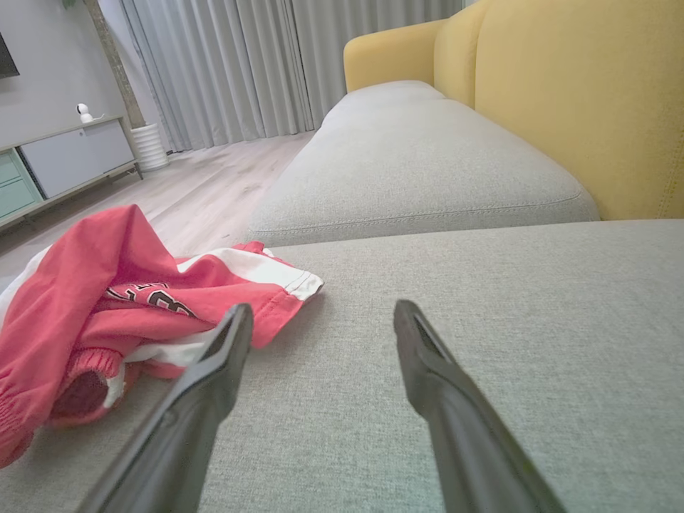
Can you tell if the point at x=479, y=283 is more than 0.1m away from the camera? Reply YES or NO.
YES
How far is the point at x=40, y=143 from where the picture was taken in metres? Leave out the unit.
1.92
How far into the scene is the point at x=99, y=237, counting from the camera in metres? Leave out the unit.
0.21
How far from the camera would you say the point at x=405, y=74 is in metres? Leave out the unit.
2.45
